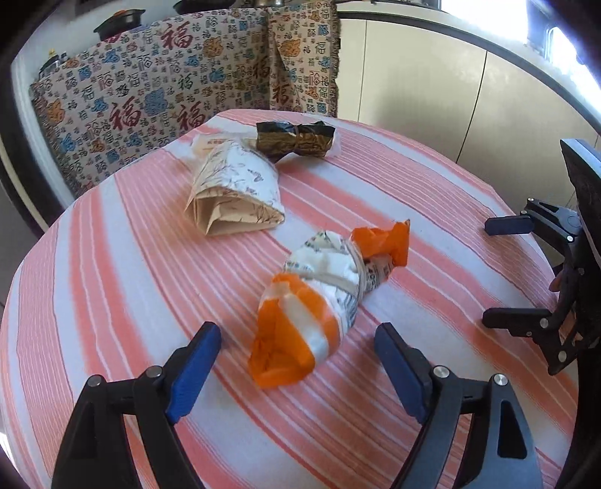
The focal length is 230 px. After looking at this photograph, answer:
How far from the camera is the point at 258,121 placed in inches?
10.83

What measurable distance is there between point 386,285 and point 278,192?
0.352ft

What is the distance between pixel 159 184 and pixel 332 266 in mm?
208

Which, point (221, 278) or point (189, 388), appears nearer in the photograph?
point (189, 388)

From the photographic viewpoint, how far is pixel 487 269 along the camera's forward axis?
135 millimetres

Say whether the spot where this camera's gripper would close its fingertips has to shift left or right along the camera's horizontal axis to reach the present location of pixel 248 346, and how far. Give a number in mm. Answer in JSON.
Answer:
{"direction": "left", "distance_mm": 24}

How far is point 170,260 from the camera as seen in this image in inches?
5.66

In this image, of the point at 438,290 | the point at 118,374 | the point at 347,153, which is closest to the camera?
the point at 118,374

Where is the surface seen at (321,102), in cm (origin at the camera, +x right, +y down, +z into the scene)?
(10.1, -63.9, 78.0)

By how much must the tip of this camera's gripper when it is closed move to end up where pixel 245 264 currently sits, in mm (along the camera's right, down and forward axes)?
(-32, -32, 11)

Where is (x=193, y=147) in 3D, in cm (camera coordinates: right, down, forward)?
(-11.1, -12.2, 21.0)

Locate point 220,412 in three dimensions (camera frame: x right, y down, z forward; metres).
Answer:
(-0.037, 0.073, 0.089)

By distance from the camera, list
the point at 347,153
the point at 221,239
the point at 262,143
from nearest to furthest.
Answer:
the point at 221,239
the point at 262,143
the point at 347,153

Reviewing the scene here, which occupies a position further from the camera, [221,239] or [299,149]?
[299,149]

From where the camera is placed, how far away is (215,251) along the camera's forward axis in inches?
5.85

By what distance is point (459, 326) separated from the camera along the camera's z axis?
0.11 metres

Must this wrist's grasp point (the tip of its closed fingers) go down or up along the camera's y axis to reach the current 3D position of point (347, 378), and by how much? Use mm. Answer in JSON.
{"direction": "down", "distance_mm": 23}

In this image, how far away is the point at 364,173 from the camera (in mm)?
205

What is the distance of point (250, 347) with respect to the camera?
4.32 inches

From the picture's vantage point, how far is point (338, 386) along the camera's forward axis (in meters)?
0.10

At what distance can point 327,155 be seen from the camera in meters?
0.22

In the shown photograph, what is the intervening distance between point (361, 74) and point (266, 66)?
17.11 inches

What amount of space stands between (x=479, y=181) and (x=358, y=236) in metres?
0.24

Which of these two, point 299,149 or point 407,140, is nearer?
point 299,149

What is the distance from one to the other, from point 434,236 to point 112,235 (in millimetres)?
273

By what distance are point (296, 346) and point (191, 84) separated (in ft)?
3.05

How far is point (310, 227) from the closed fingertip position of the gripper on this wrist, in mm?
66
